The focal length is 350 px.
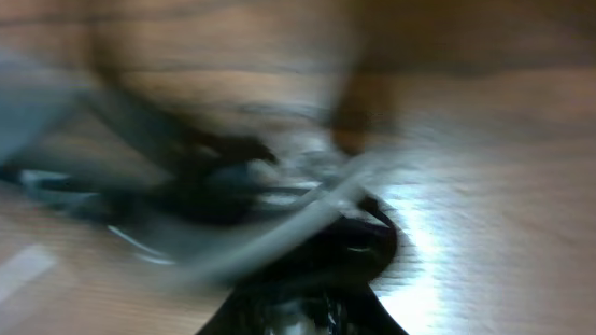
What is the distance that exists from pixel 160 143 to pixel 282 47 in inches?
2.59

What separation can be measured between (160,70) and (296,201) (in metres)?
0.072

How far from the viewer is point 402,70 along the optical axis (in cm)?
10.9

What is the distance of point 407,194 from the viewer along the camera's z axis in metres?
0.127

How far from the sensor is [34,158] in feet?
0.546

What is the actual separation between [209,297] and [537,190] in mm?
149

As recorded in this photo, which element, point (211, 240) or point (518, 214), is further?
point (211, 240)

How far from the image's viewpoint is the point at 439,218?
127 mm

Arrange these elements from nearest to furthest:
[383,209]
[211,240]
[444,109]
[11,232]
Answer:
[444,109]
[383,209]
[211,240]
[11,232]

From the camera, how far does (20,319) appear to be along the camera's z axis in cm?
23.8

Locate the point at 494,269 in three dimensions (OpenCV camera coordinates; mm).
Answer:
(73, 38, 130)

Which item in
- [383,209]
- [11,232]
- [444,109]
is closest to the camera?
[444,109]

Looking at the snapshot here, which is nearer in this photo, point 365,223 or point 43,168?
point 365,223

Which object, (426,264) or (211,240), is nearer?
(426,264)

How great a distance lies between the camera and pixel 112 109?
14.3 centimetres

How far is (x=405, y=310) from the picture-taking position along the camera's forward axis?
0.149 m

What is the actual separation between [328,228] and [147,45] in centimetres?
9.7

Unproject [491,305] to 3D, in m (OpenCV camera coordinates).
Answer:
(0.075, 0.054, 0.137)

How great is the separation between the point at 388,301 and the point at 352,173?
6.1cm

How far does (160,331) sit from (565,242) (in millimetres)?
200

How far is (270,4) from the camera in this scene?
0.111 meters

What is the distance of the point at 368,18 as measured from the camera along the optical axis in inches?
4.16

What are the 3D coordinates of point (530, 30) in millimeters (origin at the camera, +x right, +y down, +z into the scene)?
(65, -38, 97)
